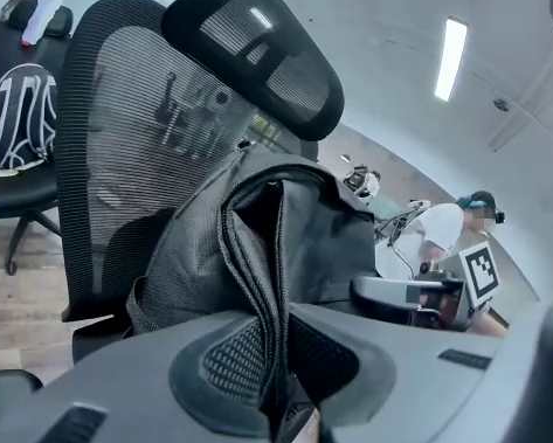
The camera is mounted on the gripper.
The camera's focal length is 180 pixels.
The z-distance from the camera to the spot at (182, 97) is 20.2 centimetres.
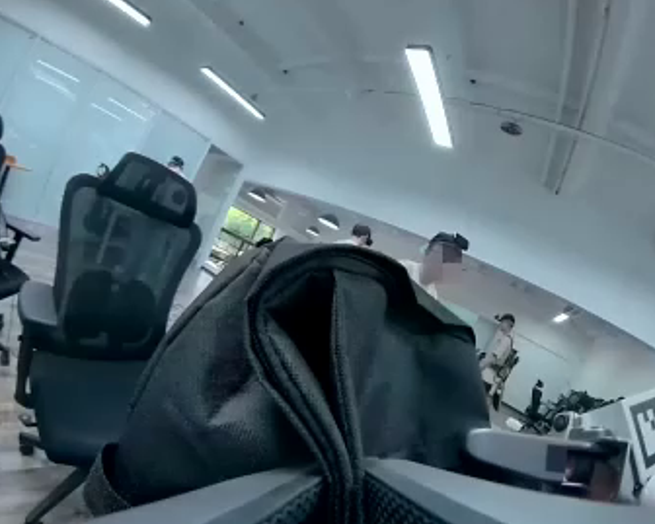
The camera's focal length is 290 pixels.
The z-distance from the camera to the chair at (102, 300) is 88.4 centimetres.
